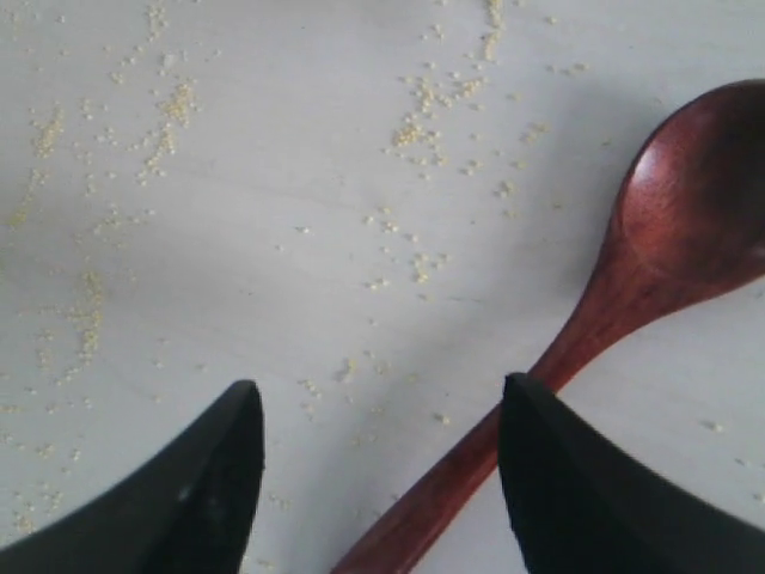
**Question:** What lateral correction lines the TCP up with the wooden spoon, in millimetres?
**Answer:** I'd say 75mm to the right.

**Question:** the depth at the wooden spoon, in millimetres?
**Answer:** That's 145mm.

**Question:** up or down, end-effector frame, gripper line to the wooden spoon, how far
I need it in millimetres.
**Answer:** 26mm up relative to the gripper axis.

